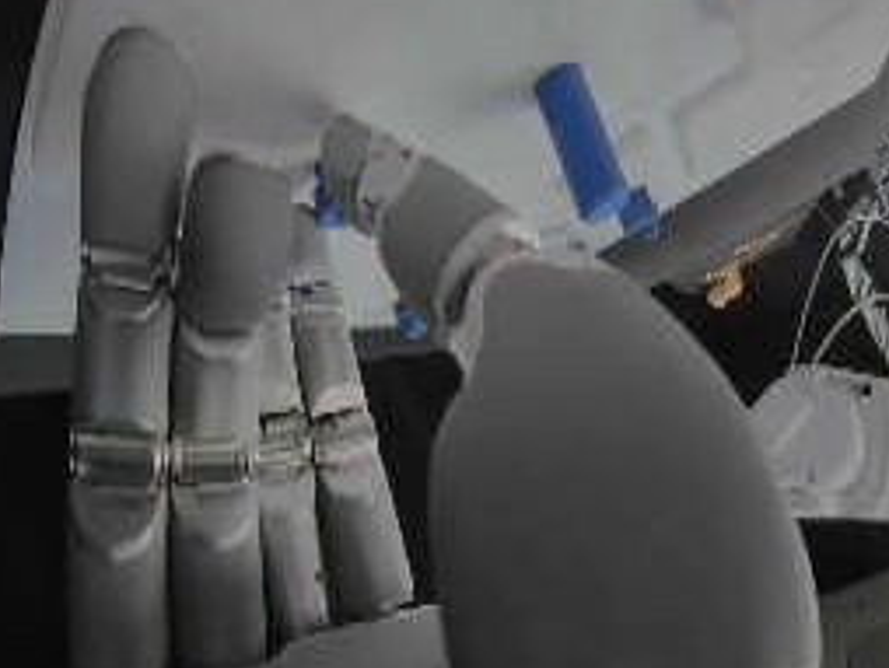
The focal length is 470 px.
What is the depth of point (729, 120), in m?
0.217
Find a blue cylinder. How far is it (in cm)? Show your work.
Position in the image: (600, 187)
Endpoints: (555, 66), (608, 215)
Apparent size = sqrt((608 - 555)^2 + (215 - 66)^2) = 158 px
True size: about 4.1 cm
Depth = focal length * true size / apparent size = 470 * 4.1 / 158 = 12.2 cm
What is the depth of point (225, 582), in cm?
8.3
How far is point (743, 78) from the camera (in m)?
0.179
